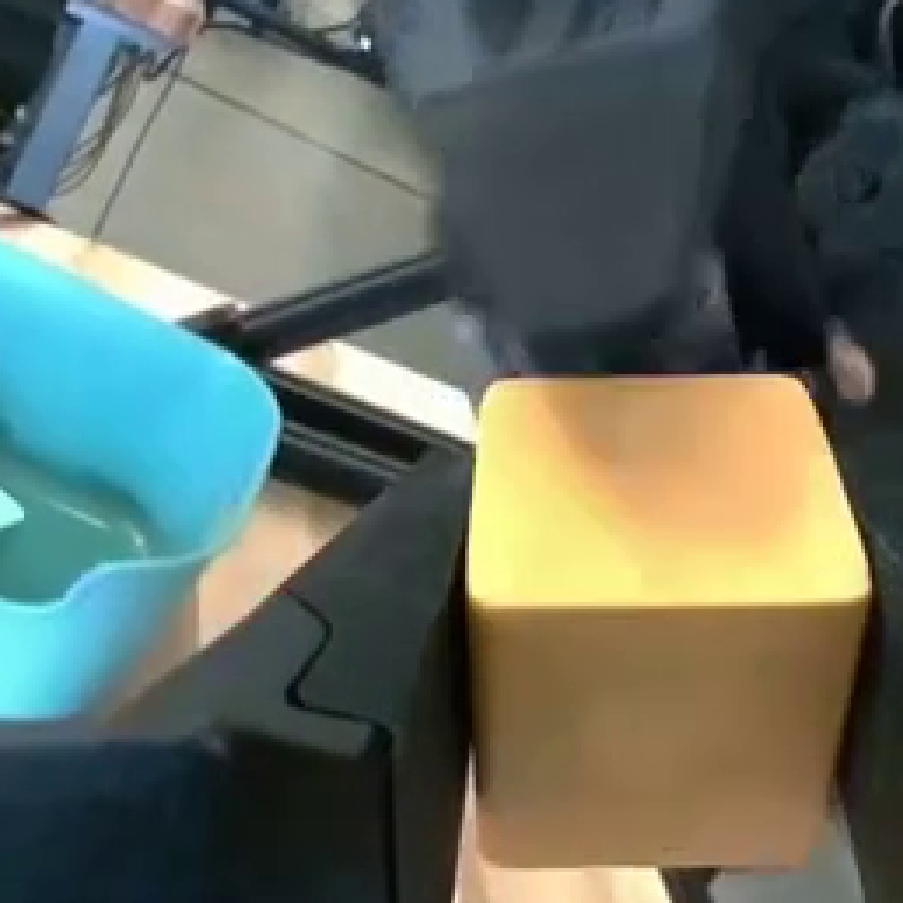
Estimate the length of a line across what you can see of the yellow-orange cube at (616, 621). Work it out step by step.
Actual size ≈ 2.8 cm
Opposite edges: (470, 621), (866, 621)
Size in pixels = 866 - 470 = 396 px
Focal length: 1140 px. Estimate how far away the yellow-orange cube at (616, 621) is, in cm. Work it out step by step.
Distance = focal length * actual size / size in pixels = 1140 * 2.8 / 396 = 8.1 cm
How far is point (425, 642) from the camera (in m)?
0.070
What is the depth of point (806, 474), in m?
0.092
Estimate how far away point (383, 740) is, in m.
0.061
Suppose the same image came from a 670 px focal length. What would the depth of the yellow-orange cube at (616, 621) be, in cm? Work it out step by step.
Distance = focal length * actual size / size in pixels = 670 * 2.8 / 396 = 4.7 cm
